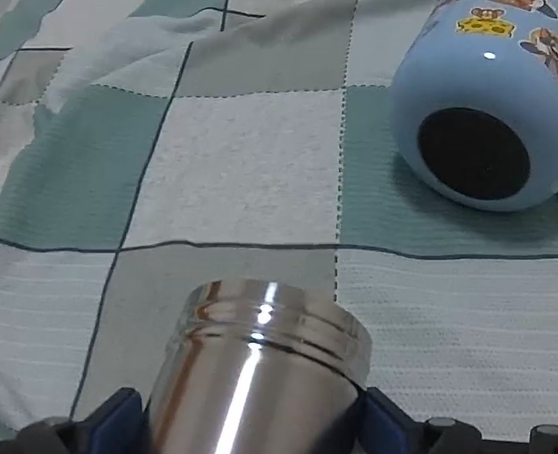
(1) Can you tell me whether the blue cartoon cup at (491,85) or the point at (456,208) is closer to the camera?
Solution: The blue cartoon cup at (491,85).
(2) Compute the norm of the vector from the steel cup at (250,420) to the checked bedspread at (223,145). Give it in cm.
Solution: About 17.1 cm.
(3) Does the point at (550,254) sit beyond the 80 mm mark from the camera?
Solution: Yes.
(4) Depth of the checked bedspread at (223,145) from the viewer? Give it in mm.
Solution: About 253 mm.
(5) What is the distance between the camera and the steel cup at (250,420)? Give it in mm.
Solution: About 107 mm.
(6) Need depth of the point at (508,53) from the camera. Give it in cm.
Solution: About 15.6 cm.
